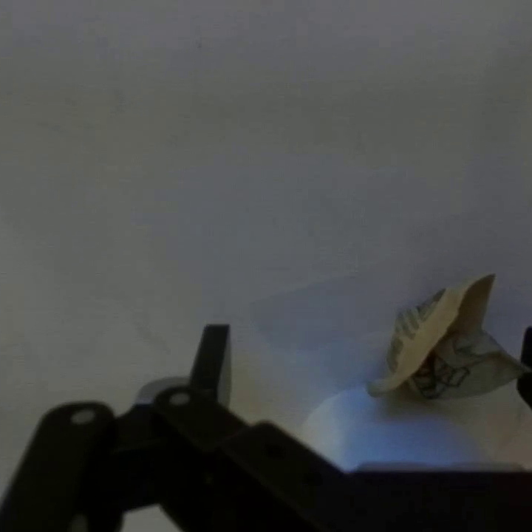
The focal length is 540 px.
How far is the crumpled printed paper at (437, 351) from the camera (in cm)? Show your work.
Physical size ≈ 2.9 cm
Edge pixels: (420, 304), (455, 398)
Size in the image = √((455 − 420)² + (398 − 304)²) = 100 px
Depth = focal length × physical size ÷ size in the image = 540 × 2.9 ÷ 100 = 15.7 cm
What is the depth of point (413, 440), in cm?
16.9
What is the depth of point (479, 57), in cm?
12.9
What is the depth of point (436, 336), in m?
0.148
